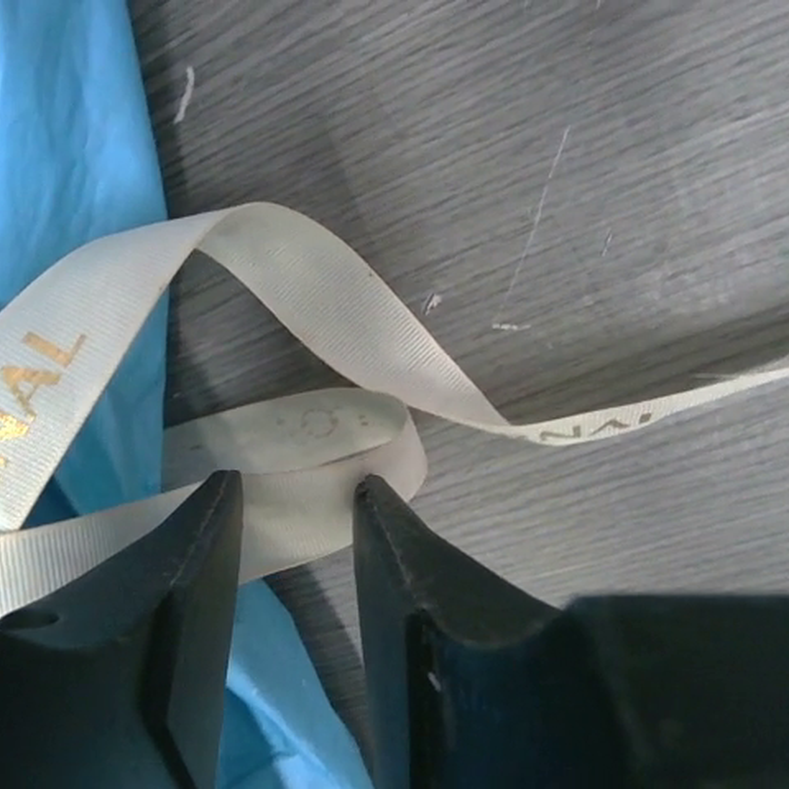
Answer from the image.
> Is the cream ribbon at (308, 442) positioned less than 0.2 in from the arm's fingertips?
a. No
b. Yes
a. No
